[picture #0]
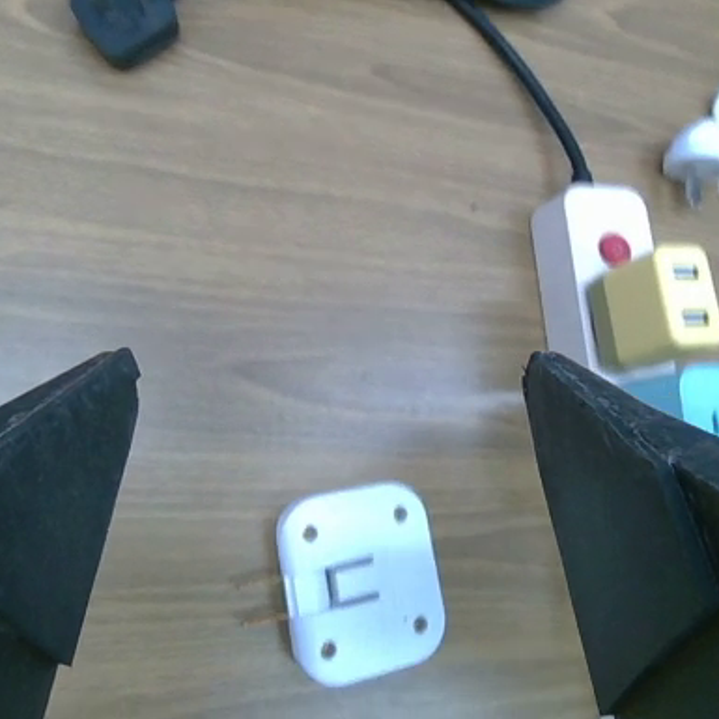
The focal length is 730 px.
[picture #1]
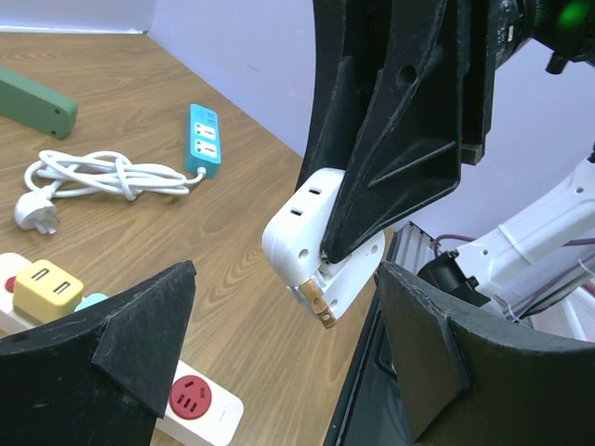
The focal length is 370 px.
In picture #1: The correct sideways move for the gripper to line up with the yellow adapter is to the left.
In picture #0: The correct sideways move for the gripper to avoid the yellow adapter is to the left.
